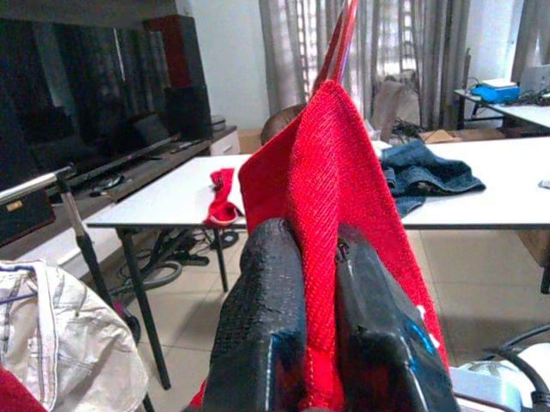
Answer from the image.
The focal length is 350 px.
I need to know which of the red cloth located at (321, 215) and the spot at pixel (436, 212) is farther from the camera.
The spot at pixel (436, 212) is deeper.
